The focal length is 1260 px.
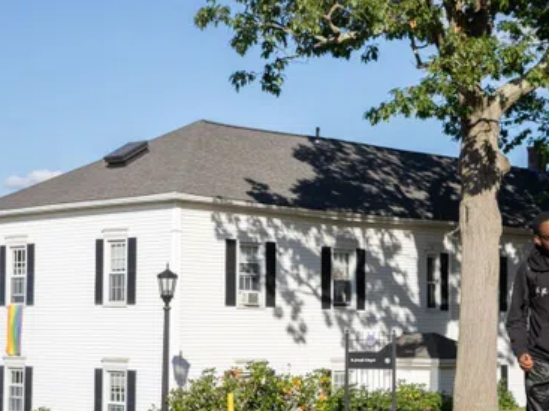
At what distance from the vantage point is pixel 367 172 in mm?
37892

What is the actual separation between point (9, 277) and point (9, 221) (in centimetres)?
155

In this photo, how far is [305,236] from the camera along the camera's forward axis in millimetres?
33220

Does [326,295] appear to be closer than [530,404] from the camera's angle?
No

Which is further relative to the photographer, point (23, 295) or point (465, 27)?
point (23, 295)

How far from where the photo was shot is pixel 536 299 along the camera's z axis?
8.12m

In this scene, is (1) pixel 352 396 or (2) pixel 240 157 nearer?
(1) pixel 352 396

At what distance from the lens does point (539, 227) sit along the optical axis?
8.06 metres

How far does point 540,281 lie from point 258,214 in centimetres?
2412

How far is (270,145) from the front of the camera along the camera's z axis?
36.7m

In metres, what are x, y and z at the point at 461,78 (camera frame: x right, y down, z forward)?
(3.43, -2.33, 23.14)

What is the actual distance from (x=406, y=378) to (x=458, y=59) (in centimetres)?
1069

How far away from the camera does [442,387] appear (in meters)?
31.7

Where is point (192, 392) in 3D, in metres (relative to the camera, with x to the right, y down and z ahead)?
(-1.82, 4.15, 28.02)

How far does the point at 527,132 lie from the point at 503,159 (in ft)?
19.3

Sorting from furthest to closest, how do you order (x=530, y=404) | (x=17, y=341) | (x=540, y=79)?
(x=17, y=341), (x=540, y=79), (x=530, y=404)

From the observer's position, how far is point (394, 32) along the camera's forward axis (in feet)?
77.5

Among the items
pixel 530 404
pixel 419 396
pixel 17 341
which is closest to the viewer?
pixel 530 404

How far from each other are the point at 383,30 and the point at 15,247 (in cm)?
1552

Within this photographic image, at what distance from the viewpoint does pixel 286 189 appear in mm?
33711

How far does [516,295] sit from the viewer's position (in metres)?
8.23

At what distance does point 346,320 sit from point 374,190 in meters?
4.35

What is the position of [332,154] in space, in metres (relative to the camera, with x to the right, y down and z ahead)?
(1.77, -1.54, 38.25)
